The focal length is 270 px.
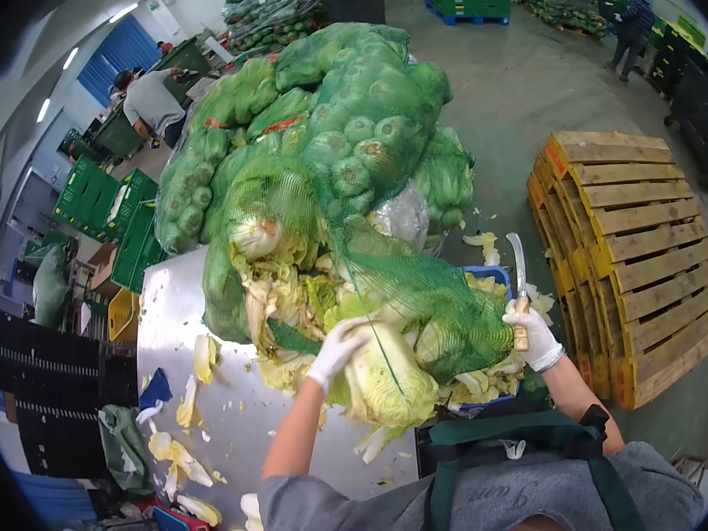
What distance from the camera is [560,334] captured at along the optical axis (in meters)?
1.149

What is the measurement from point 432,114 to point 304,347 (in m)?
0.793

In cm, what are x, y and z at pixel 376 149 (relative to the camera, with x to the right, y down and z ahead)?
(5.0, -27.7, 60.5)

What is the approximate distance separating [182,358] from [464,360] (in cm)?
89.9

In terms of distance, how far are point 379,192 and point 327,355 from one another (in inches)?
17.13

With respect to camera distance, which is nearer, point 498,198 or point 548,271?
point 548,271

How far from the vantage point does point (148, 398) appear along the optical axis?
76.5 cm

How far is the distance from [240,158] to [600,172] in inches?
62.80

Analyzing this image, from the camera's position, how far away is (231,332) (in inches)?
25.66

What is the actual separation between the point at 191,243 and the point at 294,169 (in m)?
0.802

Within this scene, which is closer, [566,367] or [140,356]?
[566,367]

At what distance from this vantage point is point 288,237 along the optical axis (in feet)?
1.919

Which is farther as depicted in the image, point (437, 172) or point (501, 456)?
point (437, 172)

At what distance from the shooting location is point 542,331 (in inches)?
12.31

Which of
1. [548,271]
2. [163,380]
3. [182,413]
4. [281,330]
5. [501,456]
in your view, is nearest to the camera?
[501,456]

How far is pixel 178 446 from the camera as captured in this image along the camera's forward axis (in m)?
0.644

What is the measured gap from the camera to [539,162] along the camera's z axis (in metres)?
1.083

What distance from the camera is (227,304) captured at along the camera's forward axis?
59.7 centimetres

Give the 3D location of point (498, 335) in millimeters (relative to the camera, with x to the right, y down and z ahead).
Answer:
(235, 115, 390)

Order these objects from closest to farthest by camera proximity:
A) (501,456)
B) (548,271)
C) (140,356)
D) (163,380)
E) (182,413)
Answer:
(501,456) < (182,413) < (163,380) < (140,356) < (548,271)

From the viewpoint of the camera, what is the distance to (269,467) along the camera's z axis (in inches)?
12.29

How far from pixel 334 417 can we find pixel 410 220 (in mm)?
567

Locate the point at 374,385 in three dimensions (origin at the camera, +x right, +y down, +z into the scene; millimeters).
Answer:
(33, 208, 437)
